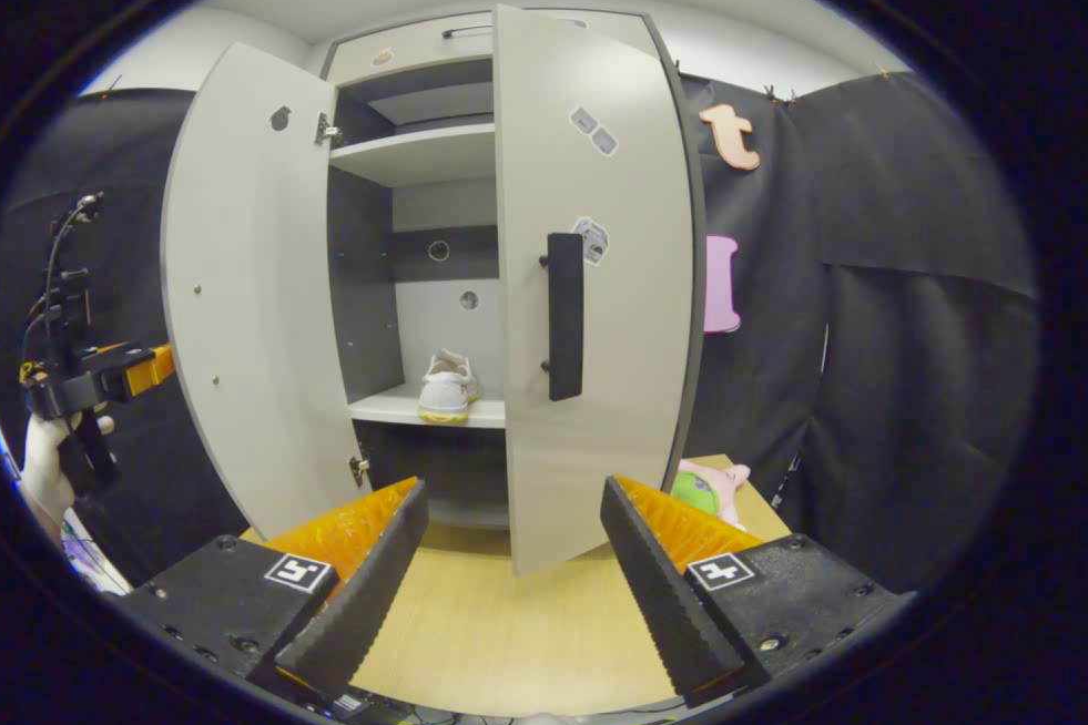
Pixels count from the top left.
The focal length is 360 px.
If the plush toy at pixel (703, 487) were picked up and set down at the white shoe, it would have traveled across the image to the left.
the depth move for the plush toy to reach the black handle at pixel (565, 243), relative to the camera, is closer
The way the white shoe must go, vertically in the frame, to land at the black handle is up.
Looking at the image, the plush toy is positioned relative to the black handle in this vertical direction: down.
